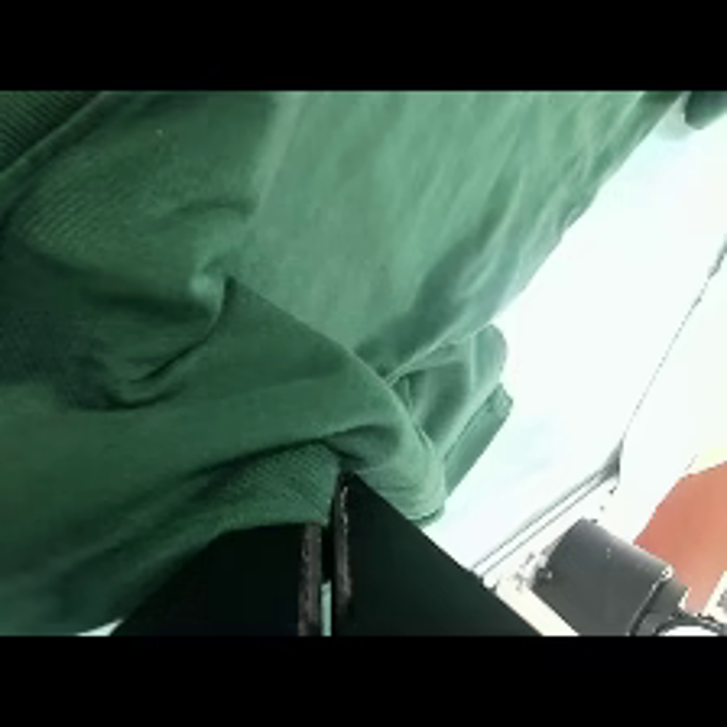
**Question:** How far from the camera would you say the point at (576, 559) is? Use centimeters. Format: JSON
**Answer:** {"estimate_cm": 58.0}

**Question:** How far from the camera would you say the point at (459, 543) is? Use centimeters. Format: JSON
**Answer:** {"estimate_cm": 44.9}

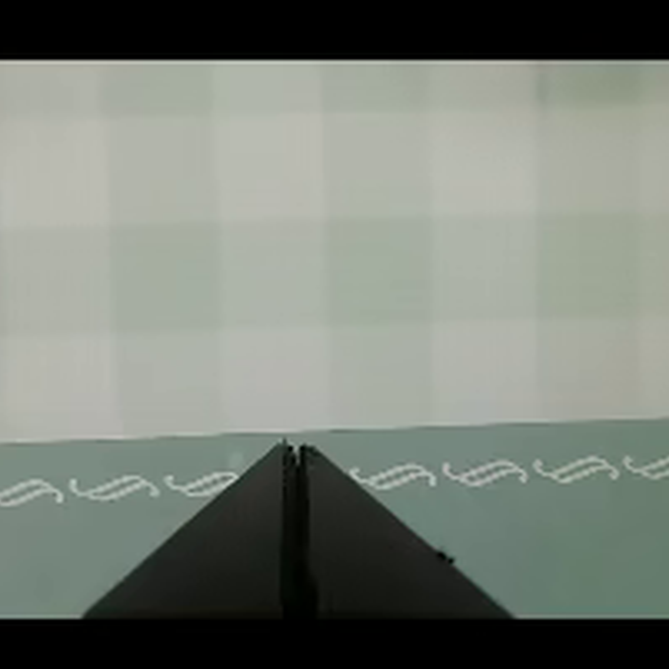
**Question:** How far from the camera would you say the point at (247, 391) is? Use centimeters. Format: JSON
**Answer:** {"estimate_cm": 30.1}

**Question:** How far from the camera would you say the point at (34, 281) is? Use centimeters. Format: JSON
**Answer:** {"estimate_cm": 29.4}

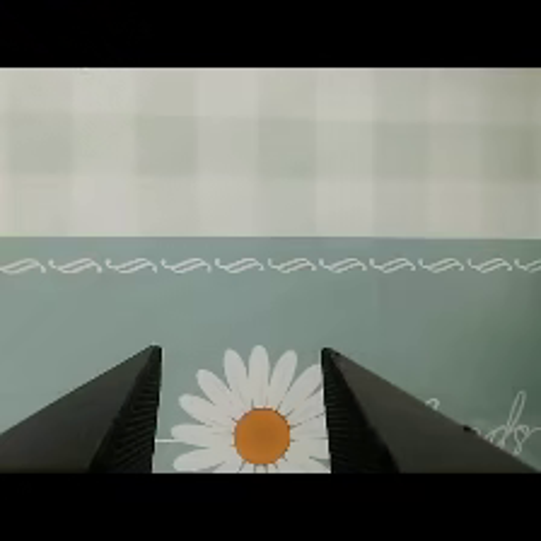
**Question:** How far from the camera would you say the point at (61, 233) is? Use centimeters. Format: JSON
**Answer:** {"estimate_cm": 37.0}

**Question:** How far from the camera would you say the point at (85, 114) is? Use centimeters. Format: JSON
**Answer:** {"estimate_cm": 37.1}

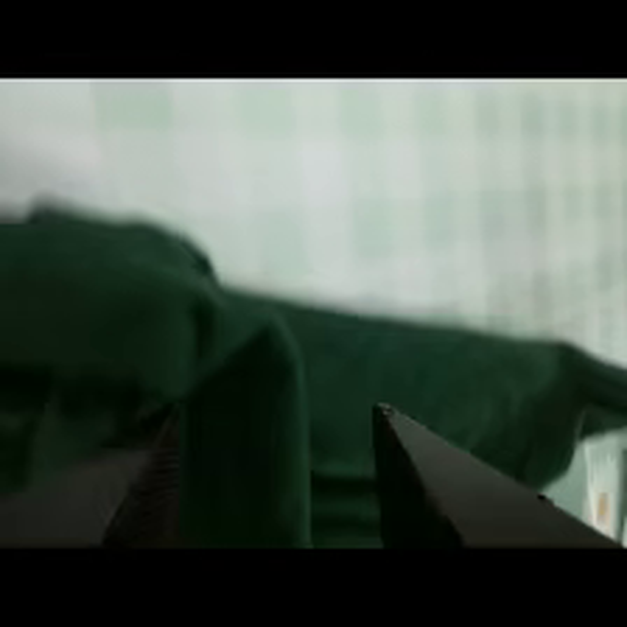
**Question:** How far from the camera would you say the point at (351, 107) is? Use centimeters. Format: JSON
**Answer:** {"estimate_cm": 39.2}

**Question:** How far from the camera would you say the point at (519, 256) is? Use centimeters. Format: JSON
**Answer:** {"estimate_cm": 54.4}

